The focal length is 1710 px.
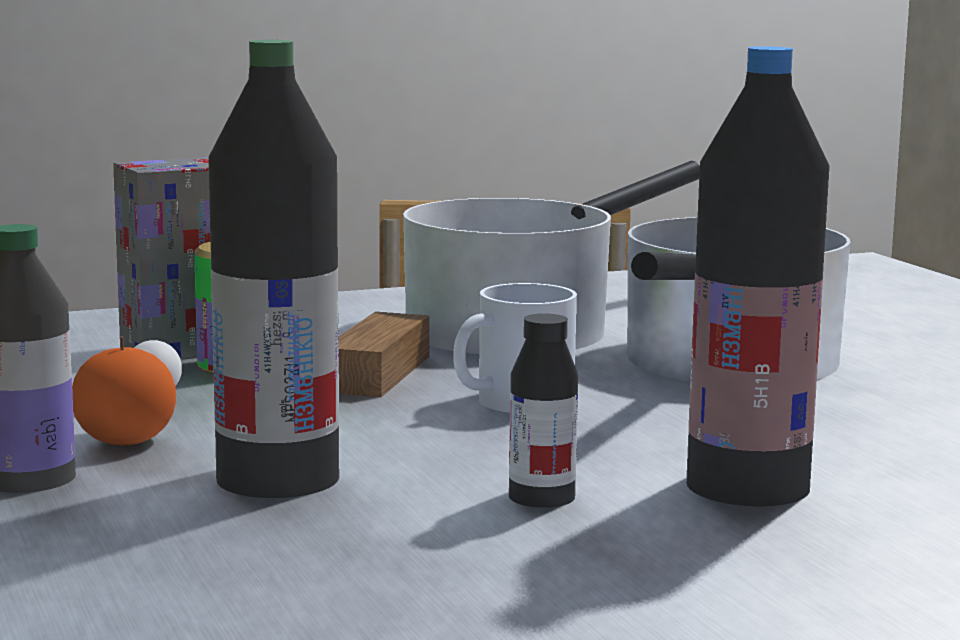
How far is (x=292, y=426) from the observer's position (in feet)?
3.869

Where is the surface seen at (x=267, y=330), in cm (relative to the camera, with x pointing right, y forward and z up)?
(-14.4, 116.1, -0.7)

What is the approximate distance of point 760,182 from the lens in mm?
1133

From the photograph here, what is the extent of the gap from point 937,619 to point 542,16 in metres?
2.895

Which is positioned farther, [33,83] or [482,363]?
[33,83]

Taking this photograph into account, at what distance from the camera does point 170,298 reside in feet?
5.029

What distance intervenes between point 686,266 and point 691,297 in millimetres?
106

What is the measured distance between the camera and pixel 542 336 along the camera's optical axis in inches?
45.56

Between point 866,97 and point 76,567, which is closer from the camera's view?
point 76,567

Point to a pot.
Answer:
(509, 258)

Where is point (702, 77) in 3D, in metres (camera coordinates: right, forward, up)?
(0.492, 3.784, 0.537)

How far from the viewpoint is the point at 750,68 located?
1.153 m

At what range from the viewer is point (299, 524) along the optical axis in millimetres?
1138

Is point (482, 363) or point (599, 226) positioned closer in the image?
point (482, 363)

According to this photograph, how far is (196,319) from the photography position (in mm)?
1506

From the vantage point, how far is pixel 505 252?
155.6 cm

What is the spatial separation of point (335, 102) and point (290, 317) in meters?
2.709

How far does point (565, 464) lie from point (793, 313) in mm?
186
